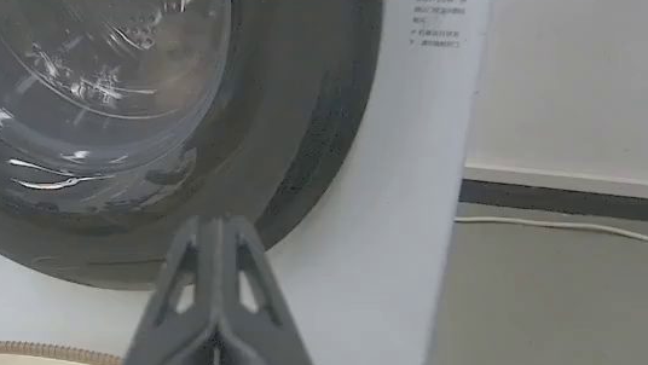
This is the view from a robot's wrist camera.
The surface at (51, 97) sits 504 mm from the camera.
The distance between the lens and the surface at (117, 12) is 448 mm.
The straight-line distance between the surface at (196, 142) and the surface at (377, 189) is 136 mm.
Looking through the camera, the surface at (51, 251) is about 485 mm away.
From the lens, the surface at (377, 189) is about 447 mm away.
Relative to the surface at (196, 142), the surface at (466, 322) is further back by 401 mm.
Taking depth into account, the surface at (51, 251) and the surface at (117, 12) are 213 mm apart.
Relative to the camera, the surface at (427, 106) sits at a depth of 408 mm.
